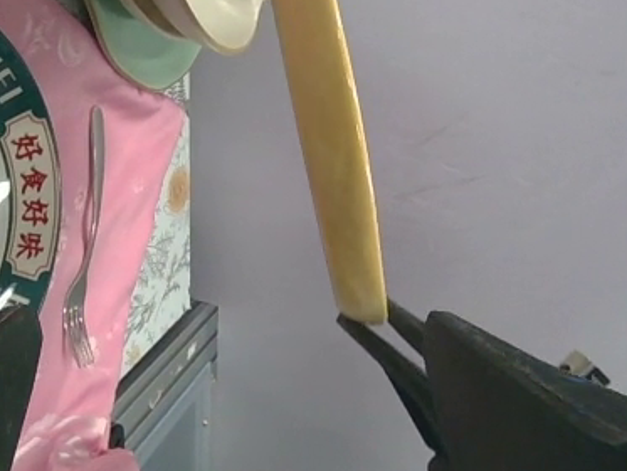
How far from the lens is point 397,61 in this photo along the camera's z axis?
53.2 centimetres

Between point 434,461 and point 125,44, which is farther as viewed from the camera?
point 125,44

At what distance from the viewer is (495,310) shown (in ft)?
1.913

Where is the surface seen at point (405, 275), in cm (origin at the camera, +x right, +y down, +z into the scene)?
(8.0, 3.5, 59.5)

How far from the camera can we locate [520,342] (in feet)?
1.924

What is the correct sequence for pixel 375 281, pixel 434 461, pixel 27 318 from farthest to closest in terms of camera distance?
pixel 434 461 → pixel 375 281 → pixel 27 318

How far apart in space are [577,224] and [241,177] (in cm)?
28.2

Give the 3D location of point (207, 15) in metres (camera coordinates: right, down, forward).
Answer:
(-0.065, -0.134, 0.401)

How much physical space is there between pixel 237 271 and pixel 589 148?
32.4 centimetres

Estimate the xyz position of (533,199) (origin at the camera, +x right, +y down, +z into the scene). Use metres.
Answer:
(0.171, -0.028, 0.540)

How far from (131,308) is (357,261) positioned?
328 millimetres

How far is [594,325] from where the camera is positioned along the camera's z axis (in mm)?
562

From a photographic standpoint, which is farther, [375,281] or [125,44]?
[125,44]

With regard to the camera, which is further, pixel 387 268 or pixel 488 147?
pixel 387 268

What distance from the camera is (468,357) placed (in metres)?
0.127

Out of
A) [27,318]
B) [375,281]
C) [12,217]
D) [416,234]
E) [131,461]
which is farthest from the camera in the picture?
[416,234]

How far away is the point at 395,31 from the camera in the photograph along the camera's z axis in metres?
0.524

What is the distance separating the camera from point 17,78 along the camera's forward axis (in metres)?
0.298

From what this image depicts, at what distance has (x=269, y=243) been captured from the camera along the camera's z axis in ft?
2.048

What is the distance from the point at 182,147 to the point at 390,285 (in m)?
0.222

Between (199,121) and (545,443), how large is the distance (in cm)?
53.2

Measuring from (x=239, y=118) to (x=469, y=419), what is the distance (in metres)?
0.487

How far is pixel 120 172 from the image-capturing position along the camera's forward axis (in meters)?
0.432
